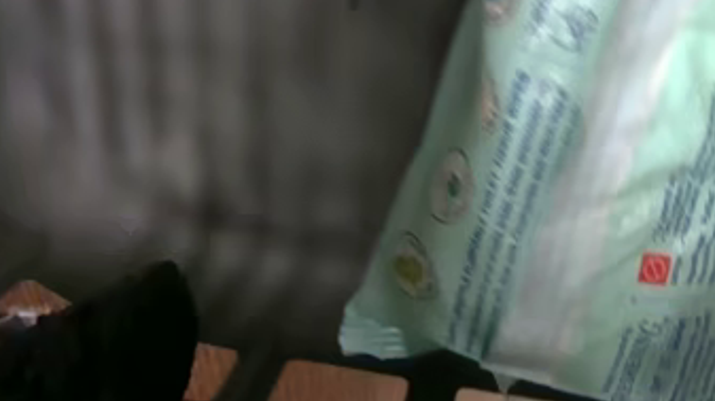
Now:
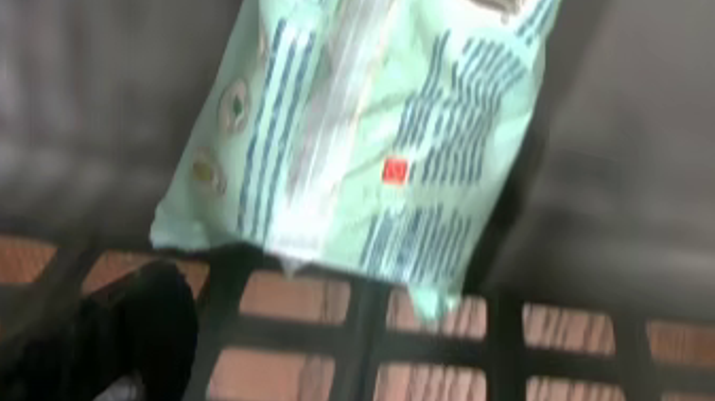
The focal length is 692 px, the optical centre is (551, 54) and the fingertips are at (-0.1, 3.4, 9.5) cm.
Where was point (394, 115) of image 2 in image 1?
[656, 195]
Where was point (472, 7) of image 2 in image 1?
out of view
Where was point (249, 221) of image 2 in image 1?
[465, 332]
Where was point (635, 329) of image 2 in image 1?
out of view
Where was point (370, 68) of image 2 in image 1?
[632, 135]
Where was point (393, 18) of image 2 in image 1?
[666, 65]
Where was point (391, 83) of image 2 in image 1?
[657, 154]
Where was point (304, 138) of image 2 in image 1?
[545, 230]
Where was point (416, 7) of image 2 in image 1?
[696, 49]
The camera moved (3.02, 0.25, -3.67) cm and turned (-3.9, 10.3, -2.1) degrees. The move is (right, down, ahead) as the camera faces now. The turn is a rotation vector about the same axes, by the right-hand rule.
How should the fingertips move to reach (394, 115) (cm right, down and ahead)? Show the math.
Match in image 1: (656, 195)
Lens distortion: small
Corrected for the turn = (656, 195) rotated by (3.9, -10.3, 2.1) degrees = (526, 147)
Parallax in x = 526 − 394 = 132 px
Pixels from centre = 526 − 551 = -25 px
Depth = (focal length × move right − pixels from centre × move ahead) / parallax = (692 × 3.02 − (-25) × (-3.67)) / 132 = (2089.84 − 91.75) / 132 = 1998.09 / 132 = 15.1 cm
Right of the camera = (x − centre x) × depth / focal length = (394 − 551) × 15.1 / 692 = -3.4 cm
Down from the camera = (y − centre y) × depth / focal length = (115 − 54) × 15.1 / 692 = 1.3 cm
Offset = (right, down, depth) − fingertips = (-3.4, 1.3, 15.1) − (-0.1, 3.4, 9.5) = (-3.3, -2.1, 5.6) cm
Is that point where the fingertips would close? no
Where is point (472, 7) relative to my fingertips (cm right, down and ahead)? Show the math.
Match in image 1: out of view, so can't triangulate
Depth ≈ 14.0 cm
Right of the camera = (x − centre x) × depth / focal length = (472 − 551) × 14.0 / 692 = -1.6 cm
Down from the camera = (y − centre y) × depth / focal length = (7 − 54) × 14.0 / 692 = -1.0 cm
Offset = (right, down, depth) − fingertips = (-1.6, -1.0, 14.0) − (-0.1, 3.4, 9.5) = (-1.5, -4.4, 4.5) cm
Is that point where the fingertips would close? no
